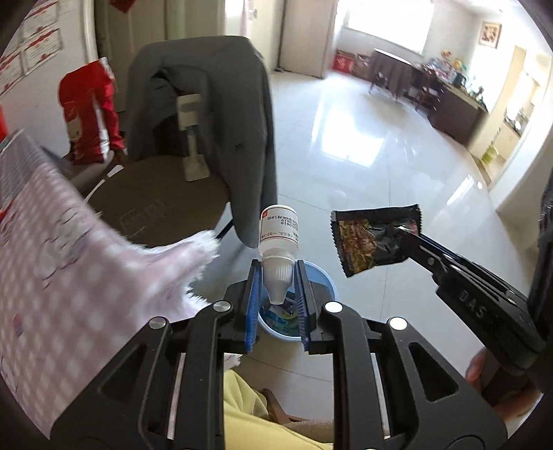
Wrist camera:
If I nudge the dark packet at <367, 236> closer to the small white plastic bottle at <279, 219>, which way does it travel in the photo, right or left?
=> left
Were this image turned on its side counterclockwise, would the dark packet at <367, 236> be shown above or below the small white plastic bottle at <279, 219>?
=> above
